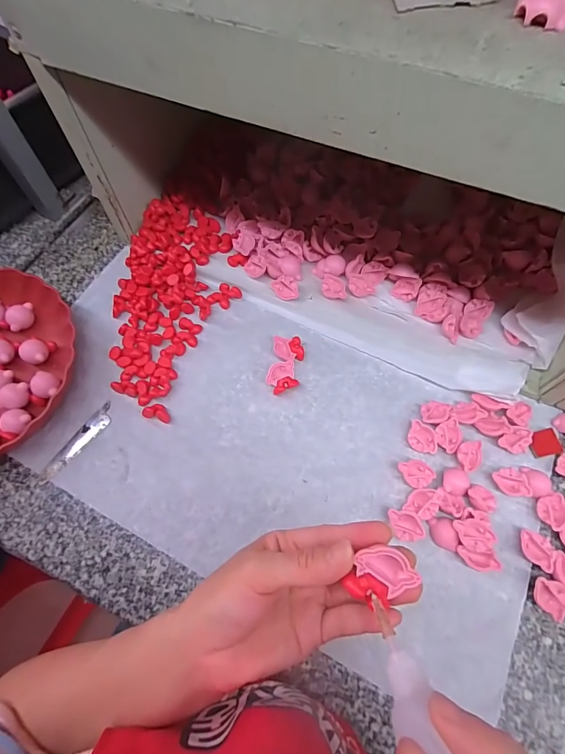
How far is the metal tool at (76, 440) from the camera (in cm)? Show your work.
Edges: (110, 406), (41, 475)
True span across the line of sight ≈ 10.7 cm
Span in pixels = √((110 - 41)² + (475 - 406)²) = 98 px
Focal length ≈ 380 px
Distance from the camera = focal length · true span / span in pixels = 380 · 10.7 / 98 = 41.5 cm
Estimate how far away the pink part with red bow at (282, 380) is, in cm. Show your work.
Edges: (277, 362), (283, 392)
True span across the line of sight ≈ 3.6 cm
Span in pixels = √((283 - 277)² + (392 - 362)²) = 31 px
Distance from the camera = focal length · true span / span in pixels = 380 · 3.6 / 31 = 44.1 cm
